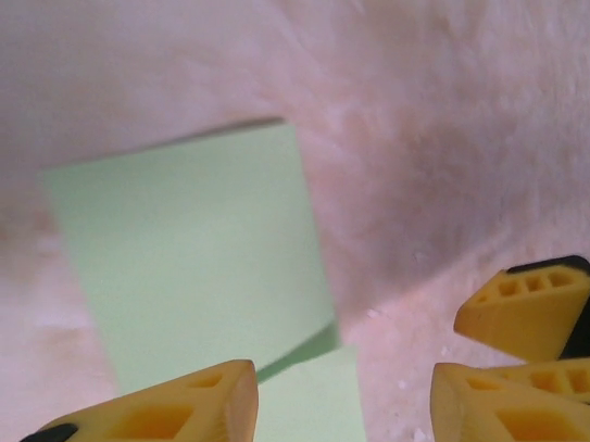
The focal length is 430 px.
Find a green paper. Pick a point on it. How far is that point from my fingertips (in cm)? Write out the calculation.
Where the fingertips would meet: pixel (344, 383), depth ≈ 9.4 cm
Green paper: pixel (191, 235), depth ≈ 16.3 cm
Forward = object depth - fingertip depth = 16.3 - 9.4 = 6.9 cm
Right of the fingertips ≈ -5.8 cm
Down from the fingertips ≈ -3.1 cm
Distance = sqrt(forward^2 + right^2 + down^2) = sqrt(6.9^2 + (-5.8)^2 + (-3.1)^2) = 9.5 cm
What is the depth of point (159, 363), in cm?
15.5
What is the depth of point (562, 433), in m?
0.07
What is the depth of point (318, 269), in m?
0.21
